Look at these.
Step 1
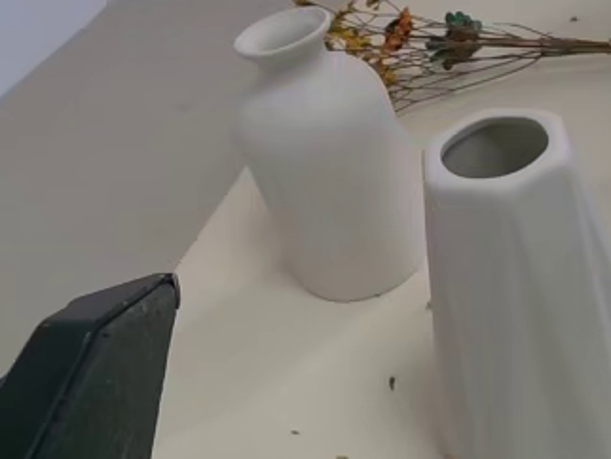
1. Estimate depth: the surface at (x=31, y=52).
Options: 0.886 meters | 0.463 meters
0.886 meters
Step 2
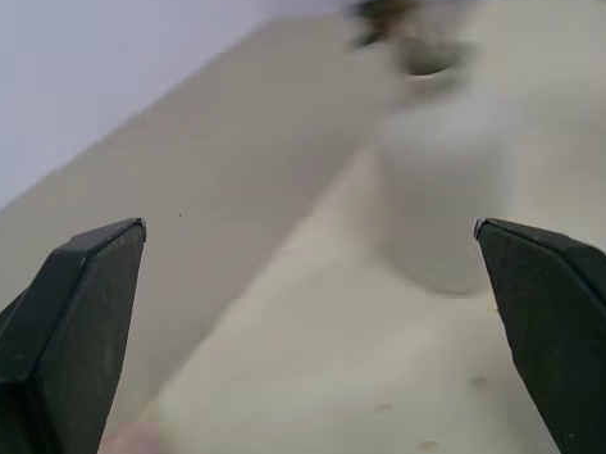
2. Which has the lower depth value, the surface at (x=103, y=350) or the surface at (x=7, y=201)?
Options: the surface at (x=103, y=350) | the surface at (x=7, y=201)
the surface at (x=103, y=350)
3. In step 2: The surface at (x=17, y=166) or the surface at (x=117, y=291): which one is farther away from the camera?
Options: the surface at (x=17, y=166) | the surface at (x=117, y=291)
the surface at (x=17, y=166)
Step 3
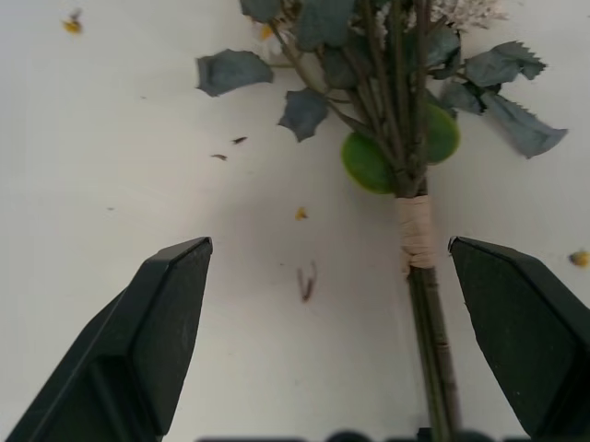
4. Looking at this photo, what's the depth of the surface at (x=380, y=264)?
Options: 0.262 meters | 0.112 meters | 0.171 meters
0.171 meters
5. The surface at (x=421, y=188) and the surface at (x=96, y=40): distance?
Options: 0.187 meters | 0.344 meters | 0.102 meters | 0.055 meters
0.187 meters
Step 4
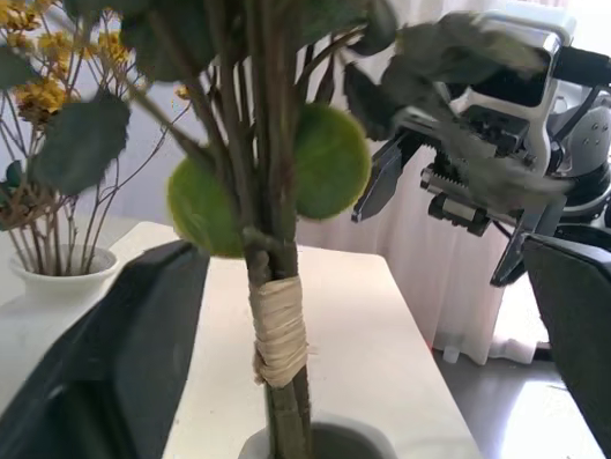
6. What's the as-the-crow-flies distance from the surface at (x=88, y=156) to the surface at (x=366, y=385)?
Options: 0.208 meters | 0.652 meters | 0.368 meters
0.368 meters
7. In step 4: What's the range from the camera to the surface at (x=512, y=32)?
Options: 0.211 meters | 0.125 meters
0.211 meters
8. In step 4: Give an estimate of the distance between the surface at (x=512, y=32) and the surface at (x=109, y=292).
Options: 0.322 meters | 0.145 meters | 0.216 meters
0.216 meters
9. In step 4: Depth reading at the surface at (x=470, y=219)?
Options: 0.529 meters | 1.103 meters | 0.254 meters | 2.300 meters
0.254 meters
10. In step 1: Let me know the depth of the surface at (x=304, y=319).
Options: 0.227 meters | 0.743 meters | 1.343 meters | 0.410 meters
0.410 meters
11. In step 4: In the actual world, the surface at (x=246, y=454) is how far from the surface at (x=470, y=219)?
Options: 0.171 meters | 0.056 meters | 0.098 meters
0.171 meters
